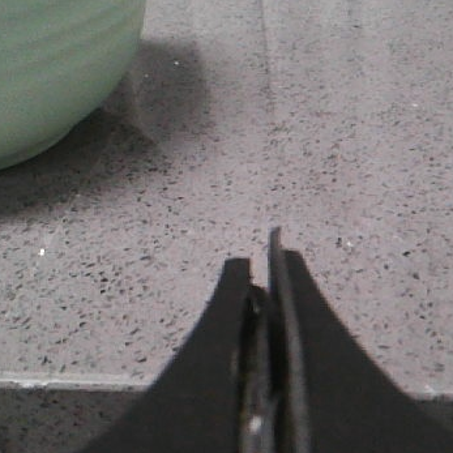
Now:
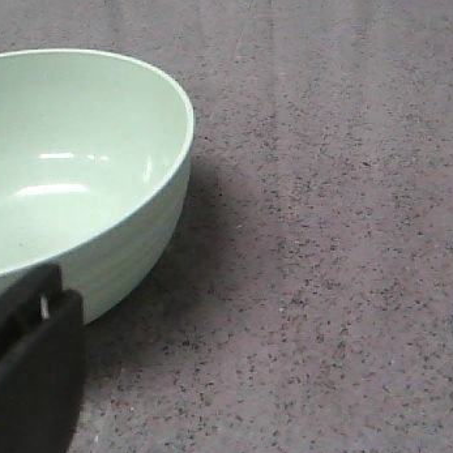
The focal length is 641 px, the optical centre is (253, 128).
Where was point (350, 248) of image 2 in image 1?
[341, 86]
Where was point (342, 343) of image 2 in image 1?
[333, 155]
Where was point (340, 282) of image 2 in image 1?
[329, 111]
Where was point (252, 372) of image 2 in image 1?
[229, 185]
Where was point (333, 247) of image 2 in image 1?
[321, 87]
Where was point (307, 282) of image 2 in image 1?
[292, 114]
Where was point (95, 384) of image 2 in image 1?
[46, 208]
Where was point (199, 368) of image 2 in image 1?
[167, 187]
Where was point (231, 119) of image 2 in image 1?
[210, 9]
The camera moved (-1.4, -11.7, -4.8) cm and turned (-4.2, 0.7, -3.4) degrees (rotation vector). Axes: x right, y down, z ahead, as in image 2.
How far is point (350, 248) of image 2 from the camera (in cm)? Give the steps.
Match in image 1: (341, 86)
Lens distortion: small
With the camera's turn undone = (341, 86) rotated by (4.2, -0.7, 3.4) degrees = (337, 44)
Disparity in y = 44 - 248 = -204 px
Pixels from centre = 44 - 128 = -84 px
Depth = (focal length · move down - pixels from centre · move ahead) / disparity = (641 · (-11.7) - (-84) · (-4.8)) / (-204) = (-7499.7 - 403.2) / (-204) = -7902.9 / (-204) = 38.7 cm
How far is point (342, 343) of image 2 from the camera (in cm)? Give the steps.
Match in image 1: (333, 155)
Lens distortion: small
With the camera's turn undone = (333, 155) rotated by (4.2, -0.7, 3.4) degrees = (325, 112)
Disparity in y = 112 - 343 = -231 px
Pixels from centre = 112 - 128 = -16 px
Depth = (focal length · move down - pixels from centre · move ahead) / disparity = (641 · (-11.7) - (-16) · (-4.8)) / (-231) = (-7499.7 - 76.8) / (-231) = -7576.5 / (-231) = 32.8 cm
